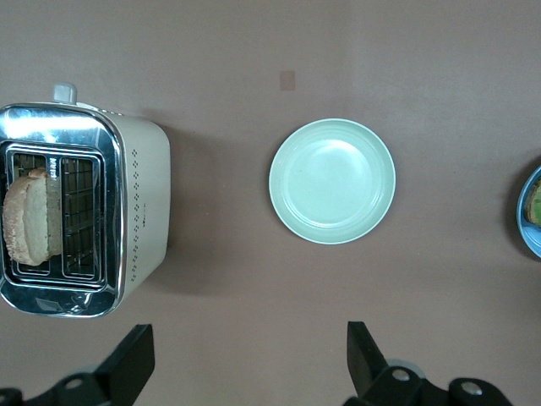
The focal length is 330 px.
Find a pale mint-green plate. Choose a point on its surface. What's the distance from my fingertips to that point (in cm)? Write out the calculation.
Where the fingertips would meet: pixel (252, 330), depth ≈ 16.4 cm
Pale mint-green plate: pixel (333, 178), depth ≈ 53.0 cm
Ahead = object depth − fingertip depth = 53.0 − 16.4 = 36.6 cm
Right of the fingertips ≈ 10.8 cm
Down from the fingertips ≈ -10.8 cm
Total distance = √(ahead² + right² + down²) = √(36.6² + 10.8² + (-10.8)²) = 39.7 cm
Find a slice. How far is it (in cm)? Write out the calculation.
Location: (32, 236)
Opposite edges: (28, 175), (34, 265)
Apparent size = √((34 − 28)² + (265 − 175)²) = 90 px
True size ≈ 9.6 cm
Distance from the camera = focal length × true size / apparent size = 330 × 9.6 / 90 = 35.2 cm
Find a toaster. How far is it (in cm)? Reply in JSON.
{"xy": [106, 160], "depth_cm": 35.5}
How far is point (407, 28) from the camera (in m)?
0.495
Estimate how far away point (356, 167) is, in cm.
52.6
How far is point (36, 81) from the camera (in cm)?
51.3
